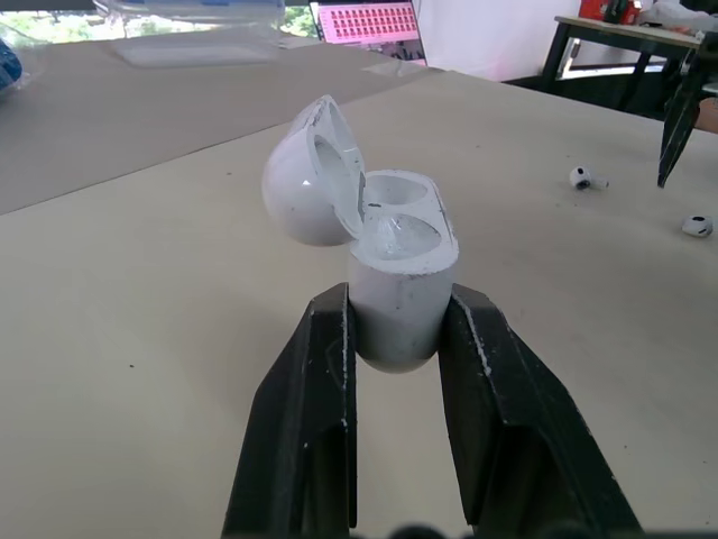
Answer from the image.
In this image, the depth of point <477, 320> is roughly 77 millimeters.
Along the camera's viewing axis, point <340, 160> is 87 millimeters out.
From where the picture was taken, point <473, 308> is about 80 millimeters away.
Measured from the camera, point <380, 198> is 106 millimeters away.
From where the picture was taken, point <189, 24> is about 490 millimeters away.
